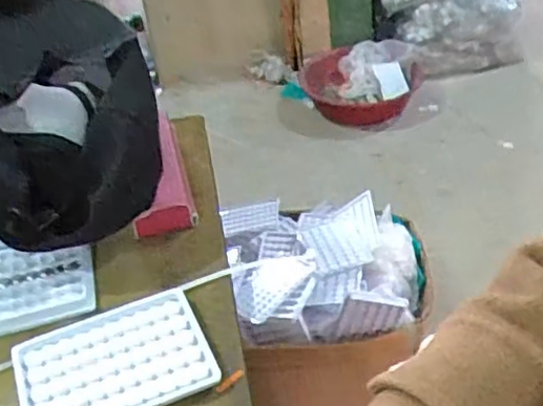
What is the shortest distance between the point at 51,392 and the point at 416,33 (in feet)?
5.862

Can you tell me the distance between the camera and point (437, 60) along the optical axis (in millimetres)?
2049

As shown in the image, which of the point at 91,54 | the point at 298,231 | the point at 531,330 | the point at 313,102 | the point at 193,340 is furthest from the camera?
the point at 313,102

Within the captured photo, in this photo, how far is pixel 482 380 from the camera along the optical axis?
0.284 metres

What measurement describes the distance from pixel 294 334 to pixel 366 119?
3.542 feet

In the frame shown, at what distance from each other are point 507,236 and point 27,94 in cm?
133.9

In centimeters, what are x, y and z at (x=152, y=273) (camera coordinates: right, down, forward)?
(-9.7, 5.8, 54.7)

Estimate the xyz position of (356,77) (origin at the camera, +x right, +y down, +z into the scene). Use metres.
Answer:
(0.253, -0.375, 2.009)

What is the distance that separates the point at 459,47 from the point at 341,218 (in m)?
1.121

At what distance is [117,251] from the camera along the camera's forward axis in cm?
56.5

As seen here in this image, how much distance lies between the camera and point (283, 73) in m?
2.181

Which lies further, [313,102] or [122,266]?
[313,102]

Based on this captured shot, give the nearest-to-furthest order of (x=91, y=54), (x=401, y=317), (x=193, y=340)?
(x=193, y=340)
(x=91, y=54)
(x=401, y=317)

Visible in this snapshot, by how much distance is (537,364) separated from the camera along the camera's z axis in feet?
0.954

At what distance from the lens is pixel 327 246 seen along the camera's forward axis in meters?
1.065

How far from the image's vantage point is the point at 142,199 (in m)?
0.542

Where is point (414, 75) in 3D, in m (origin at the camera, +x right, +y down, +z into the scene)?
(0.413, -0.371, 1.957)

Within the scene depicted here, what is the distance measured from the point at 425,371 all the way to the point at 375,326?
70.4 centimetres

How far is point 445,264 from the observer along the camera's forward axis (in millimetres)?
1560

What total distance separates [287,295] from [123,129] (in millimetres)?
538

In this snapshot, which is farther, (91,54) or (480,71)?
(480,71)

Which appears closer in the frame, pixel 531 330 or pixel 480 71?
pixel 531 330

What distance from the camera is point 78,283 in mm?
527
